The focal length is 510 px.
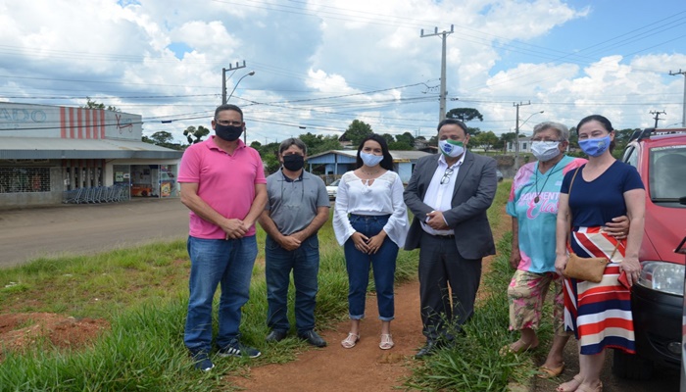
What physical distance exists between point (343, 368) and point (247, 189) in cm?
160

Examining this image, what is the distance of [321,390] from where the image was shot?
12.0ft

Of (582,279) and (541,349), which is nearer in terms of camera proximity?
(582,279)

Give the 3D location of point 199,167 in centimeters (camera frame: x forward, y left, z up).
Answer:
(383, 107, 22)

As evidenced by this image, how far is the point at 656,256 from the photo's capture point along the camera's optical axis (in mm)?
3145

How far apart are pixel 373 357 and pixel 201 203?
189 cm

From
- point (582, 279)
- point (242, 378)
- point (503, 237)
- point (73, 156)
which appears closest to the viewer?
point (582, 279)

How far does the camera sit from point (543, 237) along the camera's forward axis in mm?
3631

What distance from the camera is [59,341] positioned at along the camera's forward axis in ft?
15.3

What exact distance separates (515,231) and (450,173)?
66cm

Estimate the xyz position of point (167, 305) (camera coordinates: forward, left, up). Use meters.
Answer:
(4.71, 1.61, -1.00)

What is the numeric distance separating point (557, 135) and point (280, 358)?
2.73m

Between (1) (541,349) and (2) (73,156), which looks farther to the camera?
(2) (73,156)

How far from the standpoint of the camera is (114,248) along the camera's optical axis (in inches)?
496

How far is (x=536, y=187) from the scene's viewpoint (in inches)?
149

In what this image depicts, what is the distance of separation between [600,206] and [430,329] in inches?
62.8

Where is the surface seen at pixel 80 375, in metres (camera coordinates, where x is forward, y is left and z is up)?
(3.05, 1.55, -1.07)

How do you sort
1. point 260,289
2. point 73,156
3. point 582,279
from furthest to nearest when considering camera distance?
point 73,156 → point 260,289 → point 582,279

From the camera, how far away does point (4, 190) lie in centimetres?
2502

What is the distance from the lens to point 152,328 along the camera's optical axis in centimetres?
407

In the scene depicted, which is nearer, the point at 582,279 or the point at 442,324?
the point at 582,279

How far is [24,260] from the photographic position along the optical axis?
37.0ft

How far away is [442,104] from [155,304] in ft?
76.5
